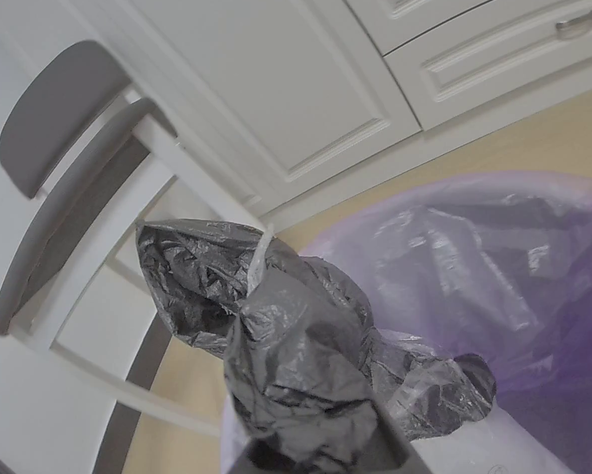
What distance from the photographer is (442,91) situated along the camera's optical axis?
0.426 metres

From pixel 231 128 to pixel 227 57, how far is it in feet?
0.546

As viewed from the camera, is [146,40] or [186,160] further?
[146,40]

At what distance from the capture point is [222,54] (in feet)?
1.544

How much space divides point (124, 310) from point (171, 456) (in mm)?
524

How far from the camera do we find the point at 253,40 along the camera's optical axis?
1.445 feet

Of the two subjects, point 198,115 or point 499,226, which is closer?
point 499,226

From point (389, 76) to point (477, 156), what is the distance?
0.250 metres

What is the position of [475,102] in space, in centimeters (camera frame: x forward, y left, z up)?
(41.9, -35.9, 27.5)

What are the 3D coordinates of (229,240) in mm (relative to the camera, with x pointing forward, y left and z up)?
(86, 22, -1)

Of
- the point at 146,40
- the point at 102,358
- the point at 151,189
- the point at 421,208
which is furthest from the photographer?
the point at 102,358

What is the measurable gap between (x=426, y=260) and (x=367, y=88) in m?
0.446

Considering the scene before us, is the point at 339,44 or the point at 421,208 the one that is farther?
the point at 339,44

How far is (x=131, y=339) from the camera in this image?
2.645 feet

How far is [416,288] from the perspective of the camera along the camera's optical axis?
0.162 metres

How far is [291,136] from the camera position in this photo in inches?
22.95

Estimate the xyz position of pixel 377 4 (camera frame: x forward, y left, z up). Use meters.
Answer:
(0.345, -0.131, 0.407)

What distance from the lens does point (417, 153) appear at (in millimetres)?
552

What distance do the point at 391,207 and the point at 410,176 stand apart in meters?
0.479

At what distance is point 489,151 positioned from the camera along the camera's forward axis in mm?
438

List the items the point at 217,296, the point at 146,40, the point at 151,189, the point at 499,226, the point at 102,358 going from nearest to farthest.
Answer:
1. the point at 217,296
2. the point at 499,226
3. the point at 151,189
4. the point at 146,40
5. the point at 102,358

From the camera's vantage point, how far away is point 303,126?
0.558 m

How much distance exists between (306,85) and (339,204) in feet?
1.076
